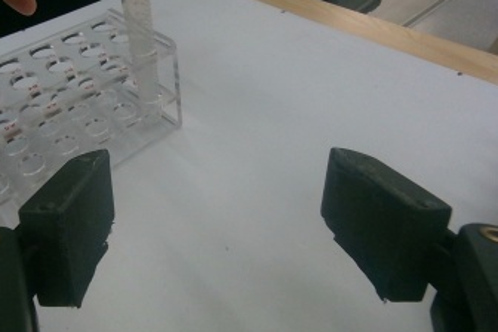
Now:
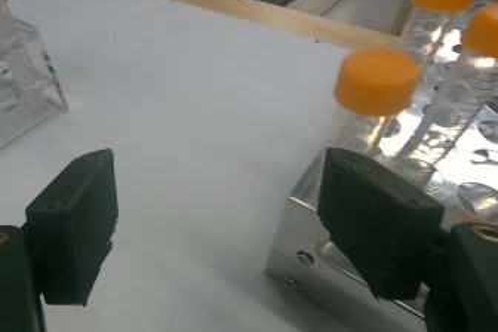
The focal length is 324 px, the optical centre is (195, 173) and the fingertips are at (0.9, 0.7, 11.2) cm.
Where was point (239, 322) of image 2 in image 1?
out of view
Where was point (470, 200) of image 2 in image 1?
out of view
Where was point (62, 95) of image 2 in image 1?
[180, 112]
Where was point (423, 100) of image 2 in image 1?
out of view
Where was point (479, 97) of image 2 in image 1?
out of view
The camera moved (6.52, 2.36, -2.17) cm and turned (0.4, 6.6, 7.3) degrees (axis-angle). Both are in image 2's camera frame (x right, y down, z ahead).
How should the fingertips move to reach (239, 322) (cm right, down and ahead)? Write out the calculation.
Match in image 1: out of view, so can't triangulate
Depth by eye: about 16.7 cm
Right of the camera = (x - centre x) * depth / focal length = (239 - 195) * 16.7 / 324 = 2.3 cm
Down from the camera = (y - centre y) * depth / focal length = (322 - 173) * 16.7 / 324 = 7.7 cm
Offset = (right, down, depth) - fingertips = (2.3, 7.7, 16.7) - (0.9, 0.7, 11.2) = (1.4, 7.0, 5.5) cm
Is that point where the fingertips would close? no
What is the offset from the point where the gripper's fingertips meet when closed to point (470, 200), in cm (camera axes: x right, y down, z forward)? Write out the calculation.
Match in image 1: out of view, so can't triangulate
Depth by eye: about 12.2 cm
Right of the camera: about 10.5 cm
Down from the camera: about 1.1 cm
Offset = (right, down, depth) - fingertips = (10.5, 1.1, 12.2) - (0.9, 0.7, 11.2) = (9.6, 0.4, 1.0) cm
Is that point where the fingertips would close? no
